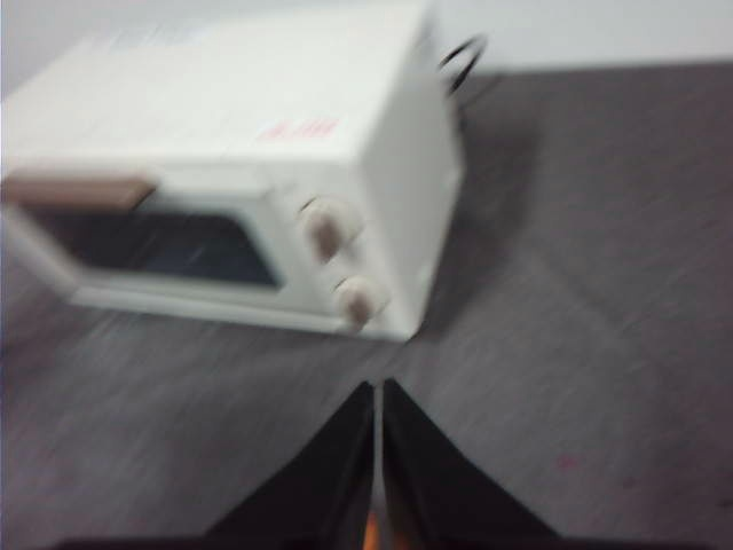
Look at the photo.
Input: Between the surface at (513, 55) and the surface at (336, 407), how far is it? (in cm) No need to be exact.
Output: about 51 centimetres
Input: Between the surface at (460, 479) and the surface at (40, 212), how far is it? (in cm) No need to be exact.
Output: about 47 centimetres
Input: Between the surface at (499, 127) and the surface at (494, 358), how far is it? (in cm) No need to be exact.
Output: about 31 centimetres
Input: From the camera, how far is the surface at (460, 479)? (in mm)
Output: about 79 millimetres
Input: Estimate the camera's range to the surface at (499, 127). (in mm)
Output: about 597 millimetres
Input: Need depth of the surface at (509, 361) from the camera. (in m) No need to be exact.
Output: about 0.40 metres
